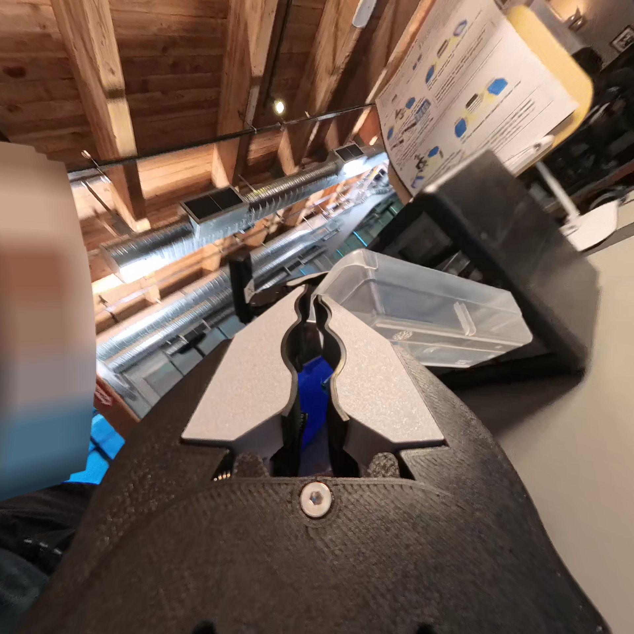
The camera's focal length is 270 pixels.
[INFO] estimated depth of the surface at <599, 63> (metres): 1.937
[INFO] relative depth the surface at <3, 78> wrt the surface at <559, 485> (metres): 1.463
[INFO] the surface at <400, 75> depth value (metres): 0.668
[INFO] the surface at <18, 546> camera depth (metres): 0.232
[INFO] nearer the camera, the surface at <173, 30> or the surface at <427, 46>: surface at <427, 46>
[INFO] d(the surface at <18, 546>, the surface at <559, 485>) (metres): 0.436
